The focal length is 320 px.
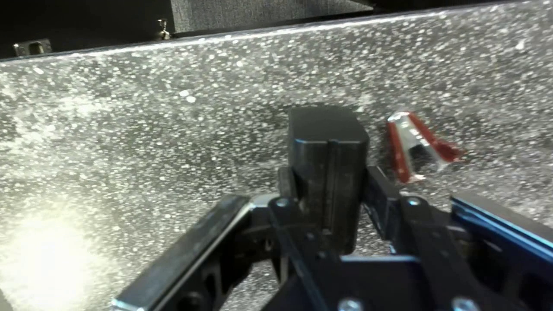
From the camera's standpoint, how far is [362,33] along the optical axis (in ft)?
0.767

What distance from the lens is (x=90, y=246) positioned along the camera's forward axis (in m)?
0.321

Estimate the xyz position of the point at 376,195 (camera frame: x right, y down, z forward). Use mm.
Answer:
(47, 18, 150)

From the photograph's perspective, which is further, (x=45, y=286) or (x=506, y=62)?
(x=45, y=286)

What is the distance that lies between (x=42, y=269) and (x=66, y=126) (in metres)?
0.174

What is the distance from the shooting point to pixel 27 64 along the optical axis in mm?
248

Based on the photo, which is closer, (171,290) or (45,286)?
(171,290)

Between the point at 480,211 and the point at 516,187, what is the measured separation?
0.718 ft

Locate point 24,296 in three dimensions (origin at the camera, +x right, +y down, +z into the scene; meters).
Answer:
(-0.281, 0.155, 0.352)

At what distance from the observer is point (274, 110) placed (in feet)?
0.849

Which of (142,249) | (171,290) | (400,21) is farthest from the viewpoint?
(142,249)

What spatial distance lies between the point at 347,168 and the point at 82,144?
236mm

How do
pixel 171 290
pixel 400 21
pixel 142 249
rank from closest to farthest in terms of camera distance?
1. pixel 171 290
2. pixel 400 21
3. pixel 142 249

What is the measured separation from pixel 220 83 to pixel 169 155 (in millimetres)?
81

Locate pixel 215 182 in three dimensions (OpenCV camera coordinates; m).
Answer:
(-0.057, 0.023, 0.288)

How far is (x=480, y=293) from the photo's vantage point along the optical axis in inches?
2.93

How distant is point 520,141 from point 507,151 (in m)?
0.012

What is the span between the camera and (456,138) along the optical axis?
0.267 metres

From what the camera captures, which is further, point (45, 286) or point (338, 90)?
point (45, 286)

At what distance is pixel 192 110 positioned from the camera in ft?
0.854

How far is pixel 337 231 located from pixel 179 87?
167 millimetres

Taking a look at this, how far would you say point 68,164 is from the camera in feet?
0.927

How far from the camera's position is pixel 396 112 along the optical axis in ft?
0.847
